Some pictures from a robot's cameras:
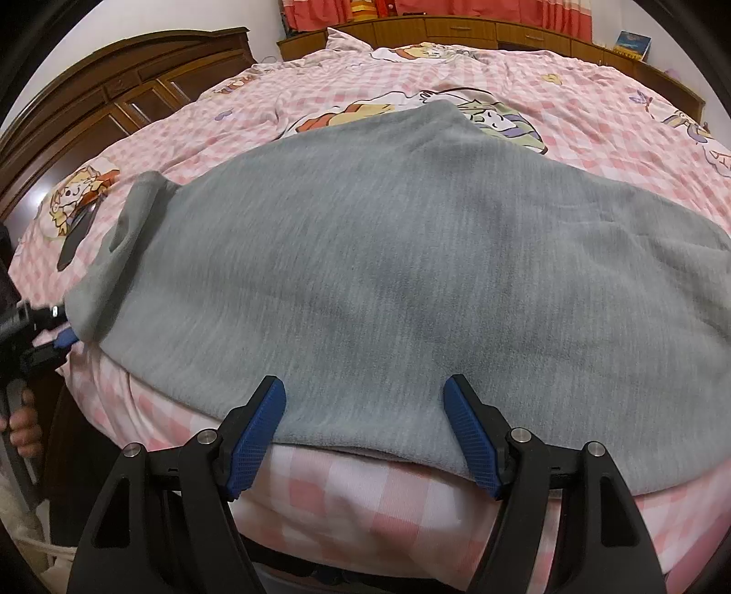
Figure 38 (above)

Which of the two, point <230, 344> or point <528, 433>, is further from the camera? point <230, 344>
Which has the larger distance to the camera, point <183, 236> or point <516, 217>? point <183, 236>
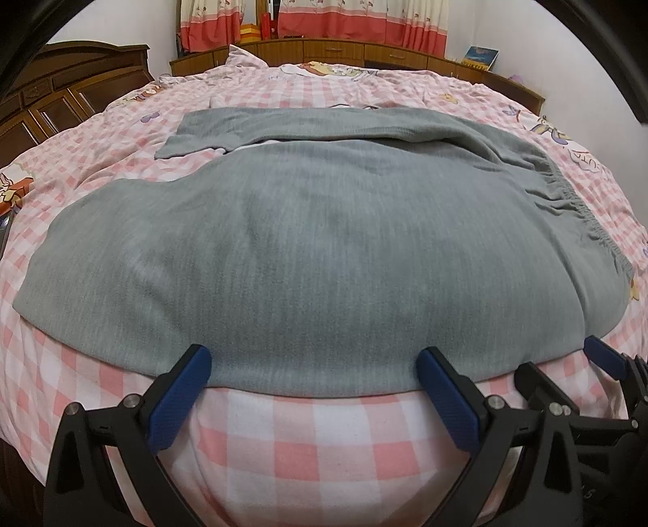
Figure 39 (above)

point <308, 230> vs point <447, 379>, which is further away point <308, 230>
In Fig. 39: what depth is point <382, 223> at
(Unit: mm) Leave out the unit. 117
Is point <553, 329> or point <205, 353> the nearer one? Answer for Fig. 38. point <553, 329>
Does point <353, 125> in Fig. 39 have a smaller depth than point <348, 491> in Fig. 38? No.
